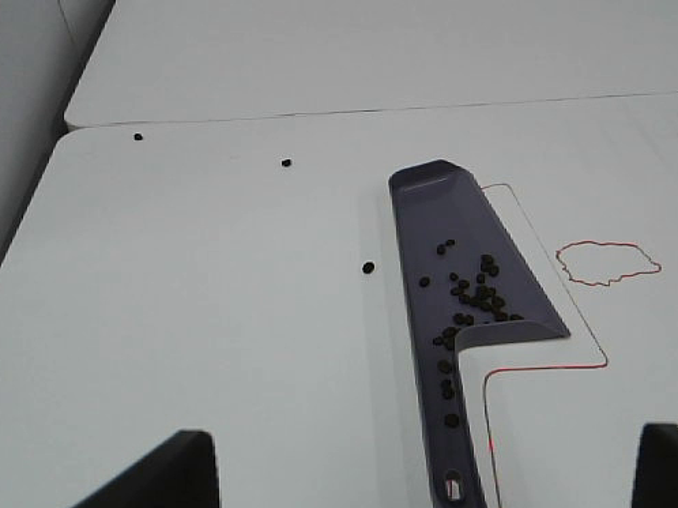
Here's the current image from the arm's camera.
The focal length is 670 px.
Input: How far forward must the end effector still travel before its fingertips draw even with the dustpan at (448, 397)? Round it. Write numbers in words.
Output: eleven inches
